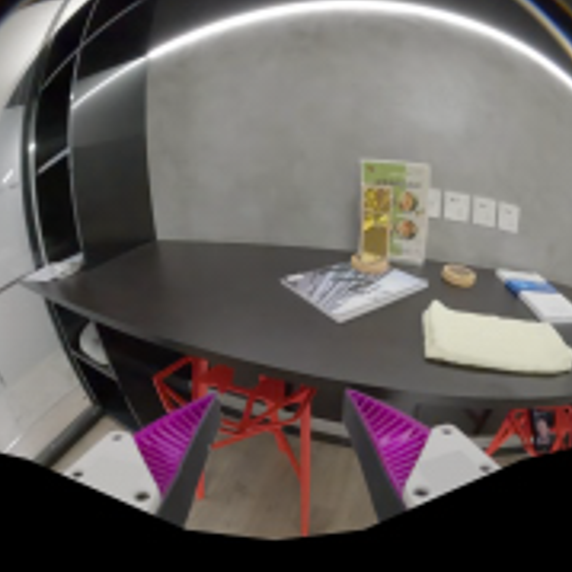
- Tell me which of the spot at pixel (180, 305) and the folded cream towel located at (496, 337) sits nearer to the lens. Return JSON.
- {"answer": "folded cream towel located at (496, 337)"}
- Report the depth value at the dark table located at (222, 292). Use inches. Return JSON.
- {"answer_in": 25.9}
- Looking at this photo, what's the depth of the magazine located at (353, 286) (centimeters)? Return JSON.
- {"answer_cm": 64.4}
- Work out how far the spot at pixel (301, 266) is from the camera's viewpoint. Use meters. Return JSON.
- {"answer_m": 0.794}
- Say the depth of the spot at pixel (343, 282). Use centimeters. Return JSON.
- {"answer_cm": 66.3}
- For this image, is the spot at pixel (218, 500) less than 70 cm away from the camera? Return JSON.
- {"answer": false}
